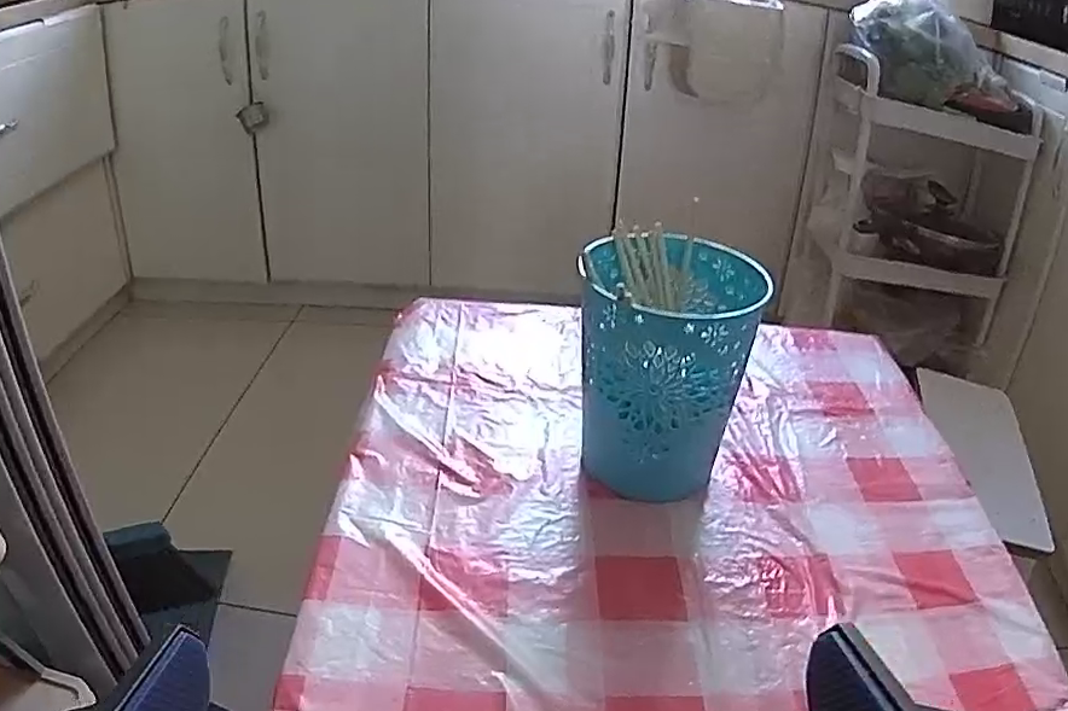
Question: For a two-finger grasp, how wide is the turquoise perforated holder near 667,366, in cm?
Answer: 11 centimeters

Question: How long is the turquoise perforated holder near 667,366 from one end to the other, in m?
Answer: 0.20 meters

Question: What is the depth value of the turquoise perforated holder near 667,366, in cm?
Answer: 45 centimeters

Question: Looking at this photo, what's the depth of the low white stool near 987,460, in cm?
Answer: 83 centimeters

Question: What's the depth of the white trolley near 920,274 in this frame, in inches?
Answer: 45 inches

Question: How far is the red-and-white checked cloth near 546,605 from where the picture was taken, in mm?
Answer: 441 millimeters

